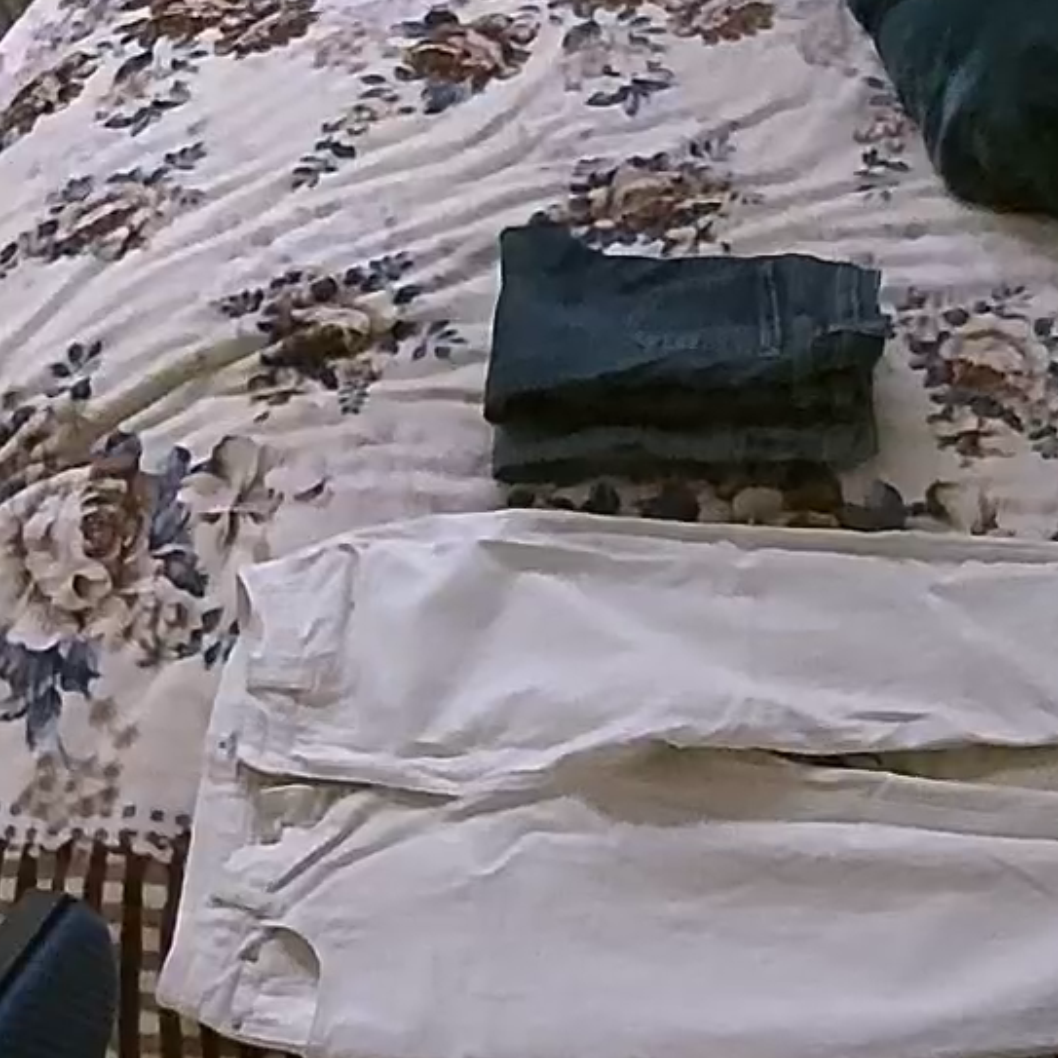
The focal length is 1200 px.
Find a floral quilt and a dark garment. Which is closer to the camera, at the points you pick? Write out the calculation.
Floral quilt: at (160, 320), depth: about 112.2 cm
Dark garment: at (626, 365), depth: about 90.9 cm
Depths: 90.9 < 112.2
Answer: dark garment
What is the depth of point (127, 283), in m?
1.165
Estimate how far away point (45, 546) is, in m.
0.949
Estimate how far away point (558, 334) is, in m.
0.939
